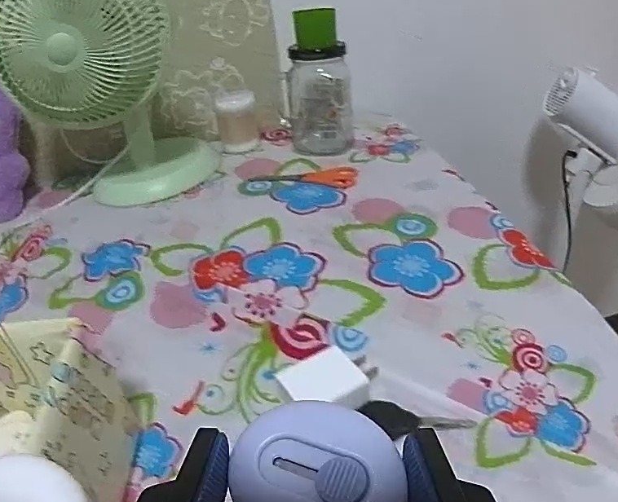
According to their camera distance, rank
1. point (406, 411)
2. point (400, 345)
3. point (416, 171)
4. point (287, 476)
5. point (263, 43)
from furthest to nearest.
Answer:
point (263, 43) > point (416, 171) > point (400, 345) > point (406, 411) > point (287, 476)

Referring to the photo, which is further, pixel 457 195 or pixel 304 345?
pixel 457 195

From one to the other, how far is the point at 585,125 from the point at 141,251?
2.094 ft

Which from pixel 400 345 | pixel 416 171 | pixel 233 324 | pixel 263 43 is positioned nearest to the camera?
pixel 400 345

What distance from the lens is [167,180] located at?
585 mm

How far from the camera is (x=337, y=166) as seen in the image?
0.603m

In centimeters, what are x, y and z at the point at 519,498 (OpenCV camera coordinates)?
(11.6, 13.2, 23.2)

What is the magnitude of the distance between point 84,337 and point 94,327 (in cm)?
16.0

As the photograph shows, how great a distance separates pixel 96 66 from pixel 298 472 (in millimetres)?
466

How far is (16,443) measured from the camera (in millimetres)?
245

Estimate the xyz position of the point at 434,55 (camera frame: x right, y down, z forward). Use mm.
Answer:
(195, -314, 737)

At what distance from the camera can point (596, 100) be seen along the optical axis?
0.636 m

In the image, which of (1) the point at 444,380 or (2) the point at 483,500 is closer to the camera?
(2) the point at 483,500

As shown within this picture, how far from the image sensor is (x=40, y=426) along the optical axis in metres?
0.188

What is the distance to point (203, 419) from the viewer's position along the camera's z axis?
30.3cm

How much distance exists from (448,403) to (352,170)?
13.77 inches

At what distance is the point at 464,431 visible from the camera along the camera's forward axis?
0.904 ft

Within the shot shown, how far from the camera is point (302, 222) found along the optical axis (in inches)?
19.57

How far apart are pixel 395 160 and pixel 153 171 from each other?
296mm

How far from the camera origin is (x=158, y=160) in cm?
62.6

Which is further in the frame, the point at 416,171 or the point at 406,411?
the point at 416,171

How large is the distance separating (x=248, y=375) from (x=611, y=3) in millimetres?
898

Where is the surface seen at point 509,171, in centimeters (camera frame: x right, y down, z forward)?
(36.8, -15.5, 87.5)
